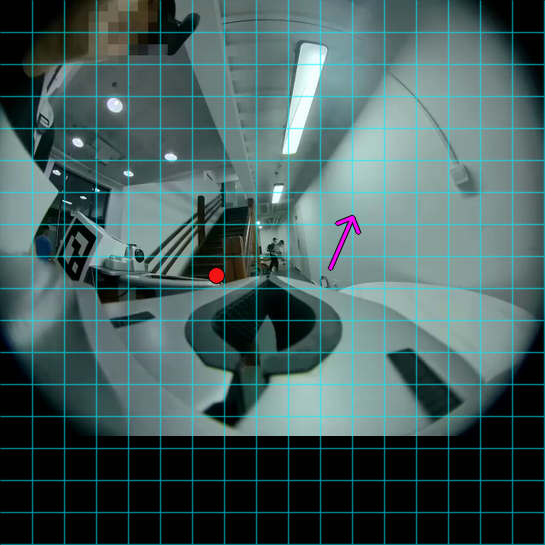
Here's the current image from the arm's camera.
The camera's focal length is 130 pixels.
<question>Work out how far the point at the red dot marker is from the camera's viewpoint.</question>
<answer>2.03 meters</answer>
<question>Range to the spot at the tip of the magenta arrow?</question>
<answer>1.33 meters</answer>
